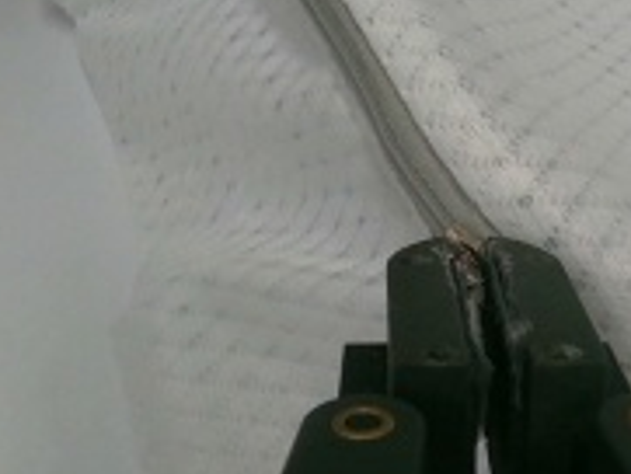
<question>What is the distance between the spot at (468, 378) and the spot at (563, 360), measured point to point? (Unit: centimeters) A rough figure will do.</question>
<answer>I get 1cm.</answer>
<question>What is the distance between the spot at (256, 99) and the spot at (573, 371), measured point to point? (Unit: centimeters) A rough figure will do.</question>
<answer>I get 11cm.</answer>
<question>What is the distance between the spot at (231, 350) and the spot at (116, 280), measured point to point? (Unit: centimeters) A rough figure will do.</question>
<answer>I get 4cm.</answer>
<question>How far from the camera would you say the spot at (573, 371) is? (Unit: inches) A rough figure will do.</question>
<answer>Its depth is about 3in.</answer>
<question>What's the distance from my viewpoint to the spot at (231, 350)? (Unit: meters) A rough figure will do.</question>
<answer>Approximately 0.16m.</answer>
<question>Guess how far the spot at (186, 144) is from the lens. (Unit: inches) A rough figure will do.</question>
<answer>The depth is 7in.</answer>
